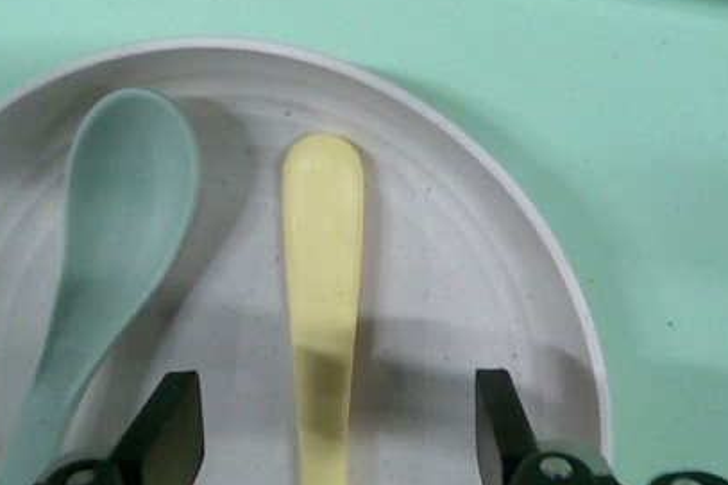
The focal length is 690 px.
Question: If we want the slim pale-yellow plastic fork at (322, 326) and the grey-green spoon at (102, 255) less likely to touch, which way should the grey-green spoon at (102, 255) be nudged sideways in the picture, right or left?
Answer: Left

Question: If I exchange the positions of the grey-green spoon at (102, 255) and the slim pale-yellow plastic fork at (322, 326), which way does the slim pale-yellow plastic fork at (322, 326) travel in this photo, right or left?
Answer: Left

